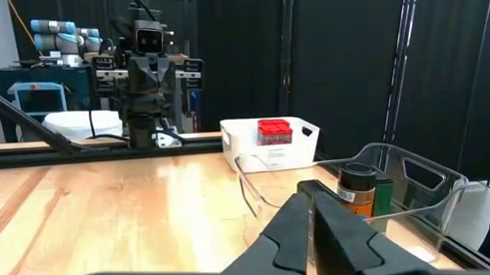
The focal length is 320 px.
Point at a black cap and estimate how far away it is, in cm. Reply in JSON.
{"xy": [357, 173], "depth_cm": 37.6}
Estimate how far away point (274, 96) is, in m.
1.53
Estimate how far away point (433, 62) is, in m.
1.68
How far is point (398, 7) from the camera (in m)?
1.52
